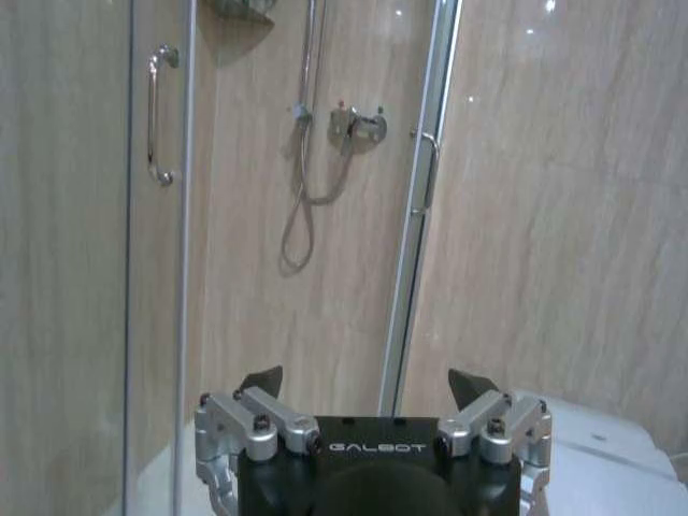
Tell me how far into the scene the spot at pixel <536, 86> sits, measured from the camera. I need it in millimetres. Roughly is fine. 947 millimeters.
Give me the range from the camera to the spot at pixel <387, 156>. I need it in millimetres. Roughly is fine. 1020 millimeters.
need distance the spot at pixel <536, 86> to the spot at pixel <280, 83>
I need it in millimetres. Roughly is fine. 724 millimeters.
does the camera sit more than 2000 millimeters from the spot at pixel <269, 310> No.
